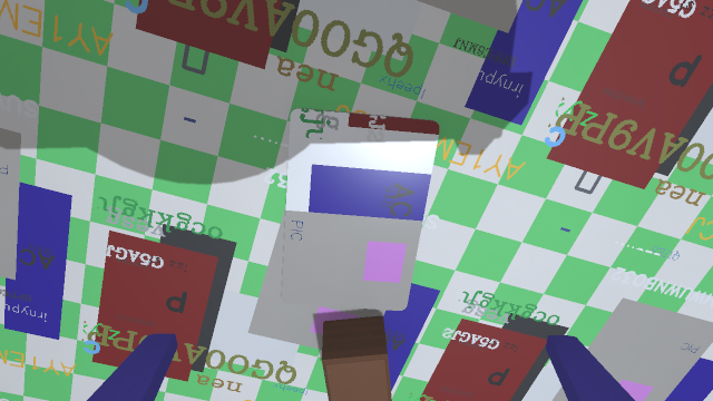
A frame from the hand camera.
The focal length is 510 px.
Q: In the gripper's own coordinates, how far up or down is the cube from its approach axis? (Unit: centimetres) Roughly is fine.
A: down 6 centimetres
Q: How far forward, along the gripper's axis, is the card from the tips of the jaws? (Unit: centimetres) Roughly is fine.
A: approximately 8 centimetres
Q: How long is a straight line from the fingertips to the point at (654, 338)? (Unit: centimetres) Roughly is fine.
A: approximately 17 centimetres
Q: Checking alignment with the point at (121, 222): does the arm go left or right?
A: left
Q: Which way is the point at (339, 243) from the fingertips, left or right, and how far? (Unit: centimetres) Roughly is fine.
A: left 1 centimetre
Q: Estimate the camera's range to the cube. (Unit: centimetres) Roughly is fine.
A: approximately 20 centimetres
